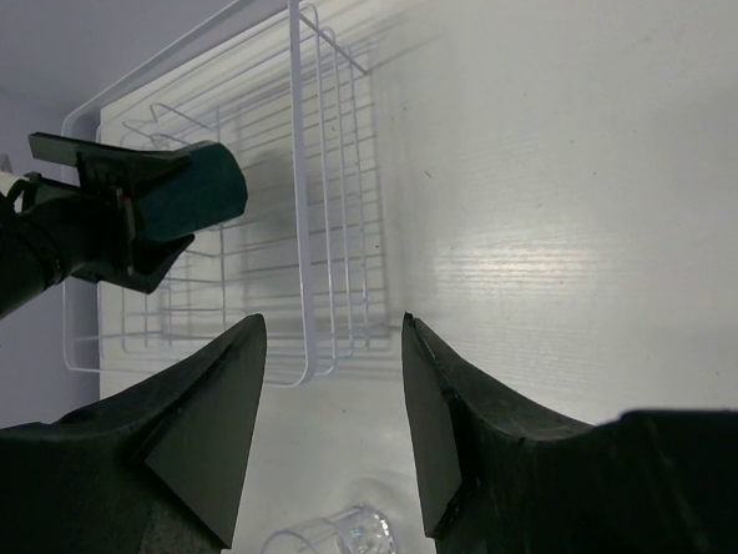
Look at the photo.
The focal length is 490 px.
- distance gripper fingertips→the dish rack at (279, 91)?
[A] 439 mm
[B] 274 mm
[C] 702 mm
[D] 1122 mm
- [A] 439 mm
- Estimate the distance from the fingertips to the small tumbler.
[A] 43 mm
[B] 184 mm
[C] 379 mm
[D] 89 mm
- [C] 379 mm
